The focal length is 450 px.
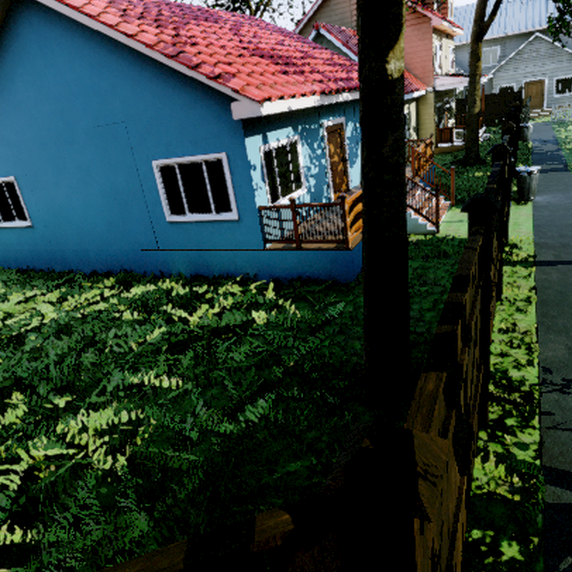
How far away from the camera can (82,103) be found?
34.3 ft

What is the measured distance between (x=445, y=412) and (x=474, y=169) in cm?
1824

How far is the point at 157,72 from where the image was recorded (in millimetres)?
9268

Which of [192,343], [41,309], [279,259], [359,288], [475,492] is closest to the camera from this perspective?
[475,492]

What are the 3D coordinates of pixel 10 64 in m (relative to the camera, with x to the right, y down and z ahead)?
(-6.58, -5.31, 10.93)

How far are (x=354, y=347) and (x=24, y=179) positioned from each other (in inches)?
414

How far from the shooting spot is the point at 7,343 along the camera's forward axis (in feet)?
28.5

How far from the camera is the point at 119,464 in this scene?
16.6 ft

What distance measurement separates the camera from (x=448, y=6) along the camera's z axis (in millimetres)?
26113

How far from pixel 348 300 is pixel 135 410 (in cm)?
423

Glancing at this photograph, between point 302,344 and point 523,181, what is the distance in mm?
10169

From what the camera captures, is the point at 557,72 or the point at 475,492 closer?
the point at 475,492

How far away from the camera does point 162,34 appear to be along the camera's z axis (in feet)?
31.0

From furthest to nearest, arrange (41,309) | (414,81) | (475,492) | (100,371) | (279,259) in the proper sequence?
1. (414,81)
2. (41,309)
3. (279,259)
4. (100,371)
5. (475,492)

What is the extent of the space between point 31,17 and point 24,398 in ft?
27.7

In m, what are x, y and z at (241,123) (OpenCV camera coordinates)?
(-0.86, -3.19, 8.89)

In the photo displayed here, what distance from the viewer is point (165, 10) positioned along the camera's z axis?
12.0 metres

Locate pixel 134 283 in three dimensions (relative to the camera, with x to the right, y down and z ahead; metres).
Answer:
(-3.74, -0.05, 11.21)

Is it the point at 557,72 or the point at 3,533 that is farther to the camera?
the point at 557,72

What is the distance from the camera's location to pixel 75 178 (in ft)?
37.8

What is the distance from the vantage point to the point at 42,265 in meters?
13.6

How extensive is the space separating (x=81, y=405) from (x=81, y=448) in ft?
3.65

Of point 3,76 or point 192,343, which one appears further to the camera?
point 3,76
